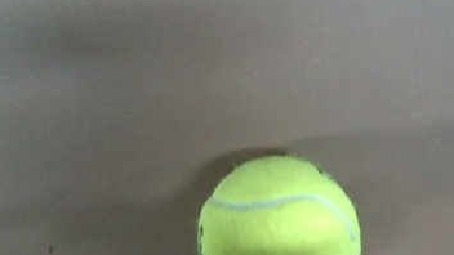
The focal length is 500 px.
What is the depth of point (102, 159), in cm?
22.9
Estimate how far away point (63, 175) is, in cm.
23.2
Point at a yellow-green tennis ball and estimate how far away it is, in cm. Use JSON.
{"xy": [277, 240], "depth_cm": 17.8}
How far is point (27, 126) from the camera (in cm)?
22.3
